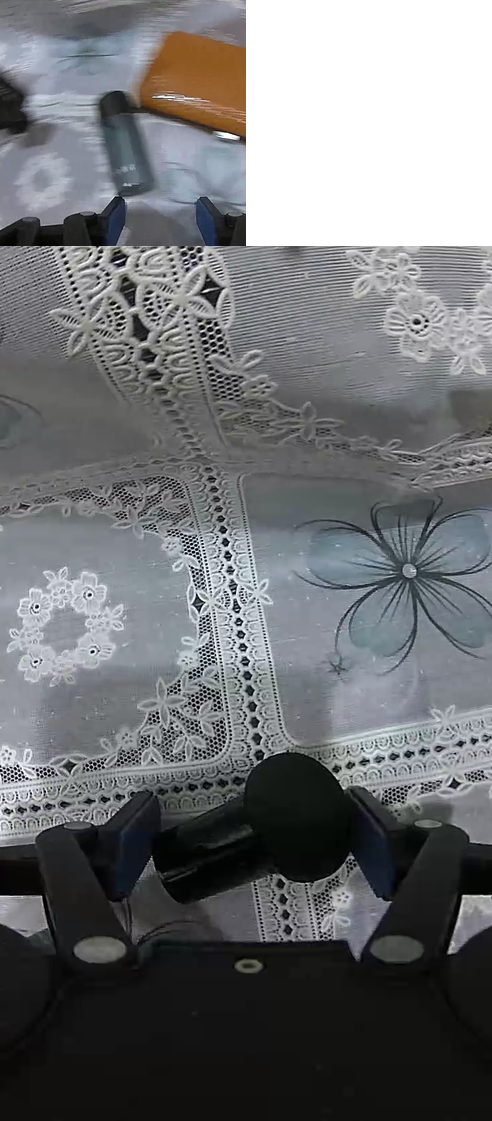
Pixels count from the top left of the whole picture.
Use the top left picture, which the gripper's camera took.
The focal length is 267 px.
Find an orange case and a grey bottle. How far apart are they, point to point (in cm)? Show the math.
Orange case: pixel (237, 93), depth ≈ 18.1 cm
Grey bottle: pixel (127, 146), depth ≈ 17.5 cm
Difference in the image plane ≈ 8.5 cm
Depth difference = 18.1 − 17.5 = 0.6 cm
Total distance = √(difference in the image plane² + depth difference²) = √(8.5² + 0.6²) = 8.5 cm
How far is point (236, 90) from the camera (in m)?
0.182
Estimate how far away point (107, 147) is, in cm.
18.0
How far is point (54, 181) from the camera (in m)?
0.176
